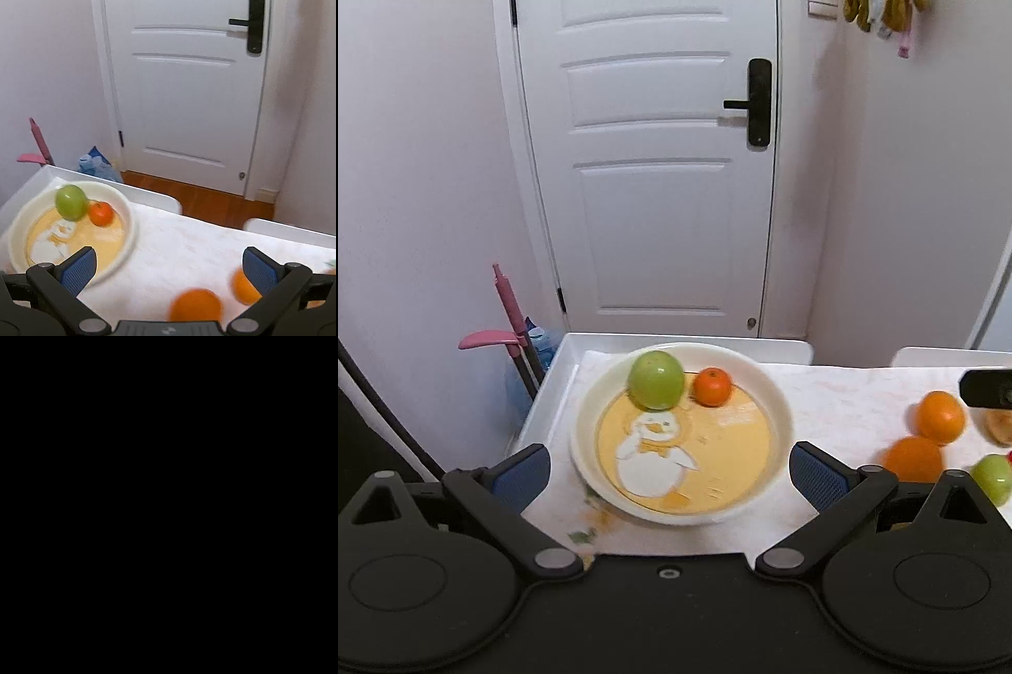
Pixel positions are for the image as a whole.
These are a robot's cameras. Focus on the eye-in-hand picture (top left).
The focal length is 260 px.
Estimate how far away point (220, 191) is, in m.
1.536
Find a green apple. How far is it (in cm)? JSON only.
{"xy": [71, 202], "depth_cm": 37.8}
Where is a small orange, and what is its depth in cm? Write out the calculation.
Pixel: (101, 213)
Endpoints: (102, 201), (102, 227)
Size in the image = 227 − 201 = 26 px
Physical size ≈ 3.9 cm
Distance = focal length × physical size ÷ size in the image = 260 × 3.9 ÷ 26 = 39.0 cm
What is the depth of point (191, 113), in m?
1.251
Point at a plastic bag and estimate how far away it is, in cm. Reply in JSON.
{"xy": [98, 166], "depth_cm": 104.6}
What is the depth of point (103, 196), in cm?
41.9
